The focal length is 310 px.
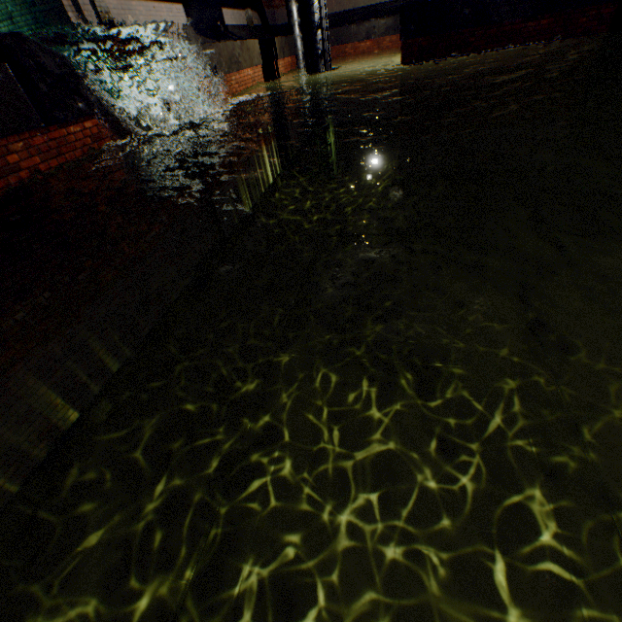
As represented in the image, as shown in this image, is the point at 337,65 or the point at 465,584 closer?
the point at 465,584

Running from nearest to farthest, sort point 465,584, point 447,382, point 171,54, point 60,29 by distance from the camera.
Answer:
1. point 465,584
2. point 447,382
3. point 171,54
4. point 60,29

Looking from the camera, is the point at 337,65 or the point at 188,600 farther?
the point at 337,65

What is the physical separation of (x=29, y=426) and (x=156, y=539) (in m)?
2.32

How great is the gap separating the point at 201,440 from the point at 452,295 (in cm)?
617

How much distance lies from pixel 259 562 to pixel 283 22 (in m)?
24.3

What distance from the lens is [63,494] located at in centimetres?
431

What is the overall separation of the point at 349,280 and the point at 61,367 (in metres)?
6.33

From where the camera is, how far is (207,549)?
4117 mm

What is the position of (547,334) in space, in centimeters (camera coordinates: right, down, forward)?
(440, 44, 579)

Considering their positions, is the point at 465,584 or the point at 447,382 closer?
the point at 465,584

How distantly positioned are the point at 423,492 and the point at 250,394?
10.5 feet

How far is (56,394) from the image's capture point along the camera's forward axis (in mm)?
4578

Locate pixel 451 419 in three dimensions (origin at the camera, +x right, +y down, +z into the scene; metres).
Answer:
(2.31, 1.78, 5.11)

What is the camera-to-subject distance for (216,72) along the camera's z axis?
26.9 ft

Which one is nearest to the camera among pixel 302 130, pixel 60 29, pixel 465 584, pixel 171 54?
pixel 465 584

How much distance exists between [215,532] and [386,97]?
20.7 metres

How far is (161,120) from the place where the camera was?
6715 millimetres

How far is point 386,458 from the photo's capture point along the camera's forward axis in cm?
483

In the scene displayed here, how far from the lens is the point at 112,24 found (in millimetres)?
7230

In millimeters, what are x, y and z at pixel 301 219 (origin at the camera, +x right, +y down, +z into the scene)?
(-327, -3251, 11008)

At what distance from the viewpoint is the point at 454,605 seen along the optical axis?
3514mm

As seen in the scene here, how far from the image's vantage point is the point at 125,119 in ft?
19.1
